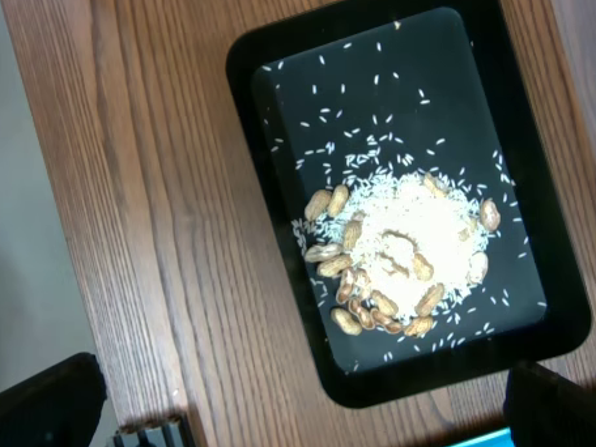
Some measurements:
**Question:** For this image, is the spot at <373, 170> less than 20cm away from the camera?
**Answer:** nope

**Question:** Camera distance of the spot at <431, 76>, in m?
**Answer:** 0.32m

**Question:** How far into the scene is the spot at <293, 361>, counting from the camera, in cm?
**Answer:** 33cm

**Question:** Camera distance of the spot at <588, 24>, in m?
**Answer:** 0.28m

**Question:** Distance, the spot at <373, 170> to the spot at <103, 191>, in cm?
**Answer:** 21cm

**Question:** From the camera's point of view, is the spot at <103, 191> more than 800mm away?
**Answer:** nope

